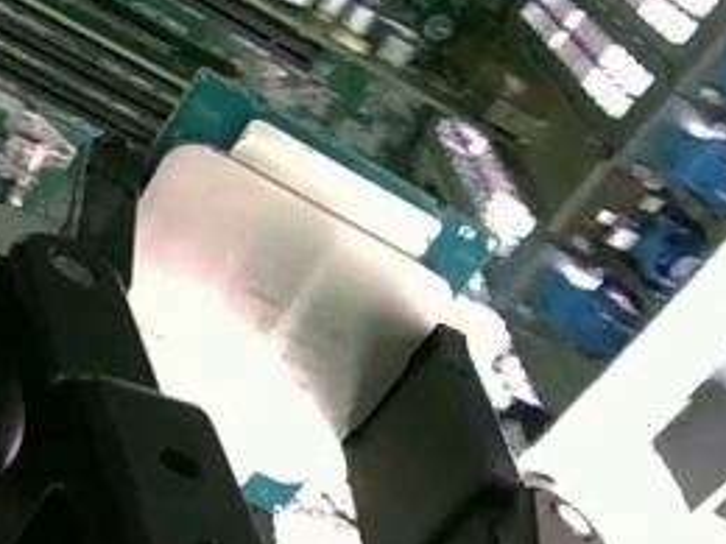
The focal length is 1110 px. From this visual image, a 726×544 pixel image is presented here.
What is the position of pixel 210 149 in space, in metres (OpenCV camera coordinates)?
(-0.021, -0.017, 0.151)

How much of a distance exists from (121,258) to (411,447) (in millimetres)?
45

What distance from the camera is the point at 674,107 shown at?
10.00 inches

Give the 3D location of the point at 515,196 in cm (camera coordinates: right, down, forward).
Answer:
(3.6, -1.8, 28.9)

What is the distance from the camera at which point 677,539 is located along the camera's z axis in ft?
1.63

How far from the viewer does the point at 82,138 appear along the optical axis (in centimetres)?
34.7

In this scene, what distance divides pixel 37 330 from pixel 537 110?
217mm

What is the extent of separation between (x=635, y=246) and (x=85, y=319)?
0.18 metres

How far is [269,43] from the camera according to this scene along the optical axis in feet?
1.11

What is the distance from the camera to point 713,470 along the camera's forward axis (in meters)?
0.43

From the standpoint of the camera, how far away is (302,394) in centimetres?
15.3

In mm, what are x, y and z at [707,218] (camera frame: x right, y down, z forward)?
(71, -11, 253)

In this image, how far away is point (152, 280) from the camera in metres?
0.15

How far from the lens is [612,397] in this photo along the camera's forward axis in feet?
0.78

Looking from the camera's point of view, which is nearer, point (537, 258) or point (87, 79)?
point (537, 258)

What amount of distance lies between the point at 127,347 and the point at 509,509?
0.166 ft

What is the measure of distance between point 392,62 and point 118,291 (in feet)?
0.60

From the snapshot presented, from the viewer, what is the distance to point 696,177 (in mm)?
250

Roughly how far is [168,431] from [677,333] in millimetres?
159
